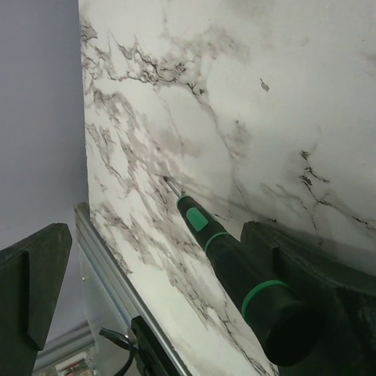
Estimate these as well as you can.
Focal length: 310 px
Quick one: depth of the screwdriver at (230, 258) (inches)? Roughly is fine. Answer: 4
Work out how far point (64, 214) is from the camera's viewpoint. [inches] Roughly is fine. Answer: 17
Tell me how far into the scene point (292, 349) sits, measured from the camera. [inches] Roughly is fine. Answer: 3
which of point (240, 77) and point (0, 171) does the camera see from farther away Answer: point (0, 171)
